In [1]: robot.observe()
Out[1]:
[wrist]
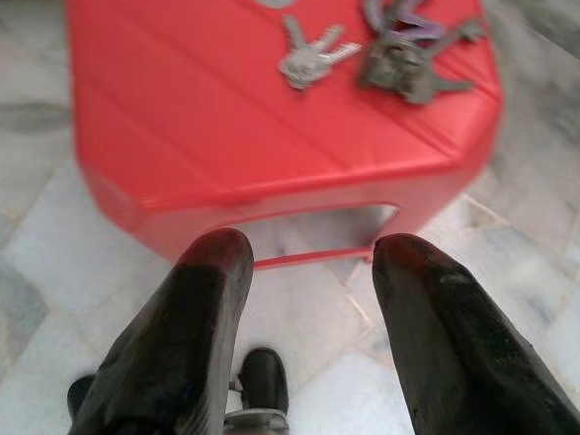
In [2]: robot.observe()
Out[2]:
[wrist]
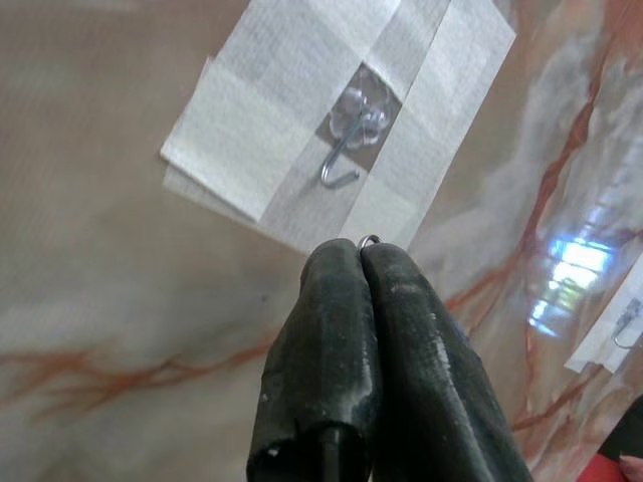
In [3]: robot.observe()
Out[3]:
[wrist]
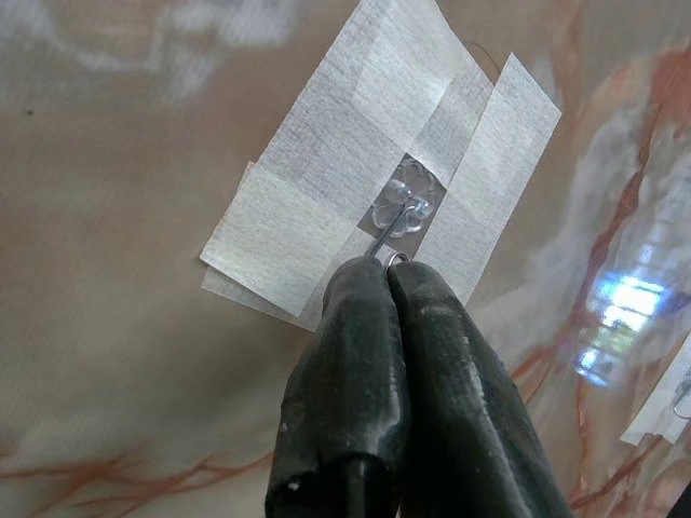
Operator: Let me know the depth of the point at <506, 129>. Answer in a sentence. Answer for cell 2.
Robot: The distance from the camera to the point at <506, 129> is 0.166m.
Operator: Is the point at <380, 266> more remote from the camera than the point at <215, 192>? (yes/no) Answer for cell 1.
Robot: no
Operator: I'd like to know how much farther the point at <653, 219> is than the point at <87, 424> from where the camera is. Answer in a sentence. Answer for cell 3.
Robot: Compared with the point at <87, 424>, the point at <653, 219> is farther from the lens by 0.110m.
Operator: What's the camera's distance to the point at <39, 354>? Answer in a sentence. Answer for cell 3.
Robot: From the look of it, the point at <39, 354> is 0.094m from the camera.
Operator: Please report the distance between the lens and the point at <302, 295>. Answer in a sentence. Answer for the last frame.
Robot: Looking through the camera, the point at <302, 295> is about 0.123m away.
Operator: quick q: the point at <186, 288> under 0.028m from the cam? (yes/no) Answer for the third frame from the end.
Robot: no
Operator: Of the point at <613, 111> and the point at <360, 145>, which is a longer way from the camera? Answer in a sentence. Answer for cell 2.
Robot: Out of the point at <613, 111> and the point at <360, 145>, the one further from the camera is the point at <613, 111>.
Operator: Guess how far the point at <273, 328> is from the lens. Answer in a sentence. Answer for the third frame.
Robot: The depth of the point at <273, 328> is 0.122m.
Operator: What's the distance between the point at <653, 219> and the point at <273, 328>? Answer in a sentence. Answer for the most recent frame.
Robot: The distance from the point at <653, 219> to the point at <273, 328> is 0.202m.
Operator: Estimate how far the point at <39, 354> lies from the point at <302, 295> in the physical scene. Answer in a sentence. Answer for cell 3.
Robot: The estimated distance from the point at <39, 354> to the point at <302, 295> is 0.063m.
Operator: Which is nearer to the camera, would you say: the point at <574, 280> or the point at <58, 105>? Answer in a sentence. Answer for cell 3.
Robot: From the camera's viewpoint, the closer of the point at <574, 280> and the point at <58, 105> is the point at <58, 105>.
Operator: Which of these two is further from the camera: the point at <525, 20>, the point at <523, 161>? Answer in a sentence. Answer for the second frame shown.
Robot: When the point at <525, 20> and the point at <523, 161> are compared by camera distance, the farther is the point at <523, 161>.
